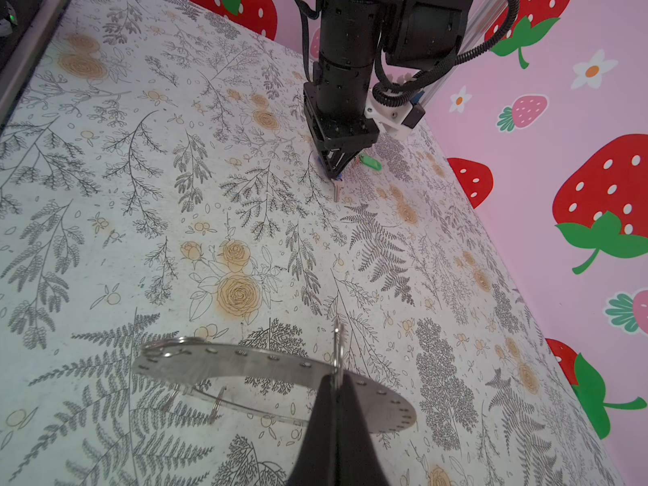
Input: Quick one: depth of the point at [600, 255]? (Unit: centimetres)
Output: 44.1
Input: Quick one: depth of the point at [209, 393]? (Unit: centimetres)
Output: 21.1
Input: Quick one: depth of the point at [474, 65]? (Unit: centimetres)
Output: 65.7
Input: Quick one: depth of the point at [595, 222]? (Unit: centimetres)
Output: 44.9
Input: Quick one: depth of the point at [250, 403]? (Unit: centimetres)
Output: 21.9
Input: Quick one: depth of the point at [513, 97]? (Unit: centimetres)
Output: 57.7
